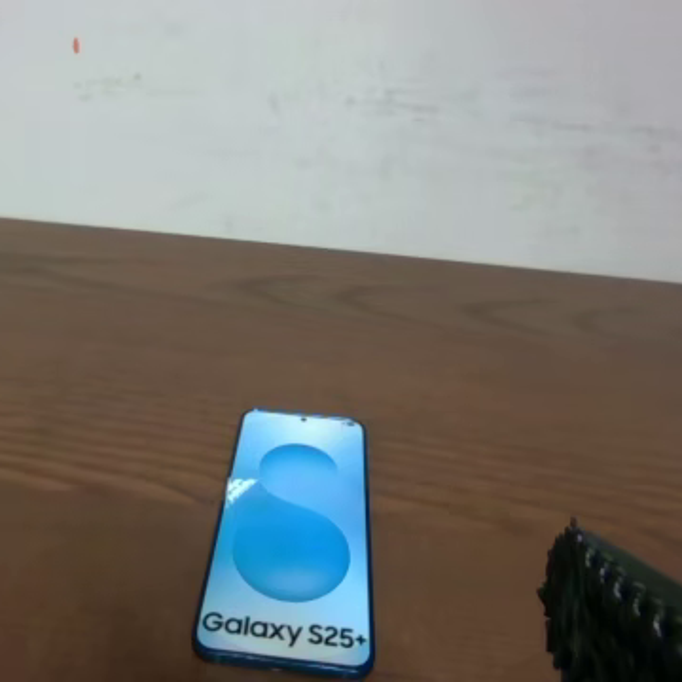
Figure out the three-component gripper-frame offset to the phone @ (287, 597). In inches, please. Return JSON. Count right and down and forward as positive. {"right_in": 0.3, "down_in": 5.7, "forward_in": 4.7}
